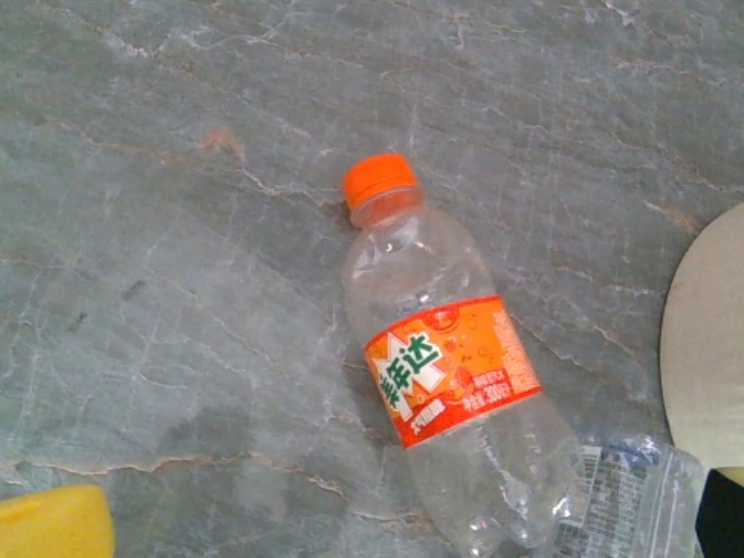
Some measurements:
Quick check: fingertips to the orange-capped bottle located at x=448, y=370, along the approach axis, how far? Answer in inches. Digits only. 4.1
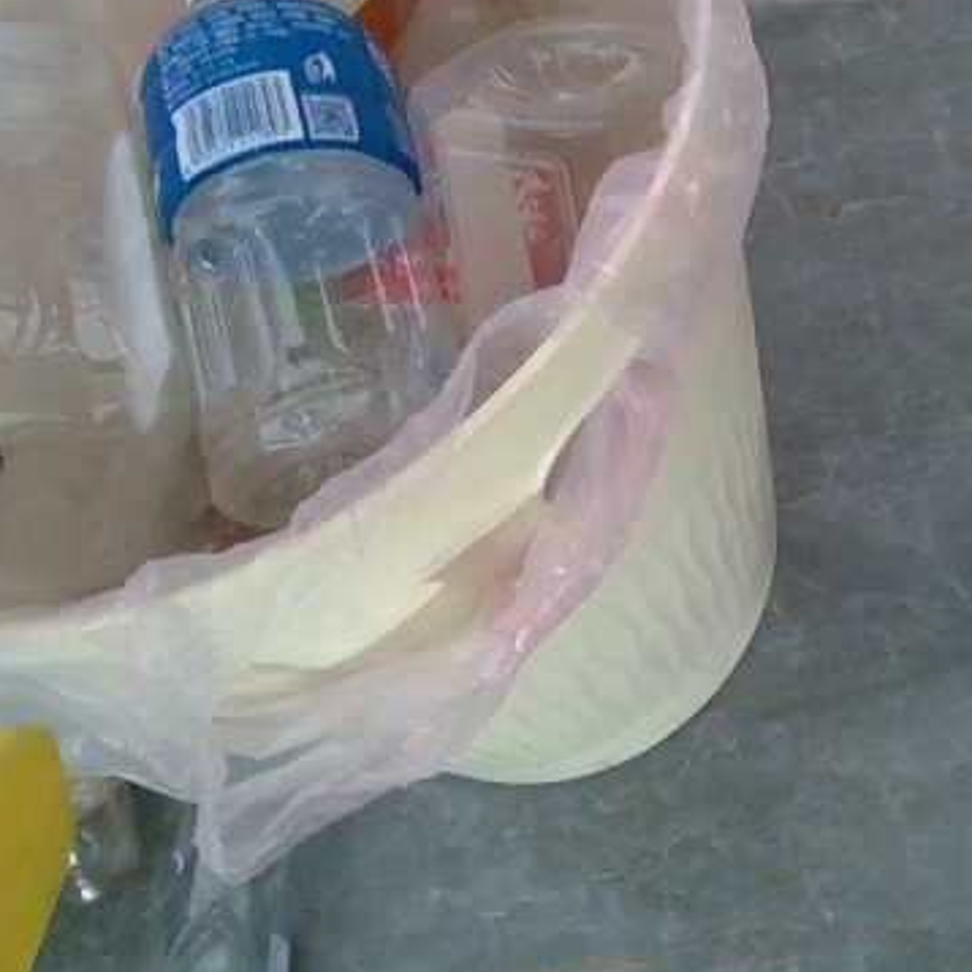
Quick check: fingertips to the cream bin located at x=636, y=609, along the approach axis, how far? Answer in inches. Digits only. 6.8
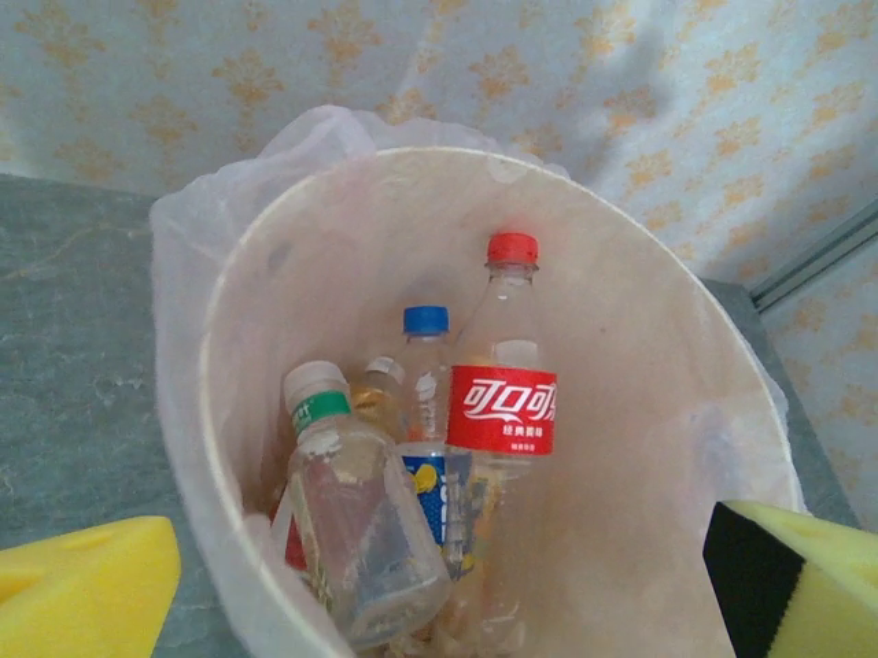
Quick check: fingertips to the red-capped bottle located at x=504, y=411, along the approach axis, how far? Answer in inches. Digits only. 6.7
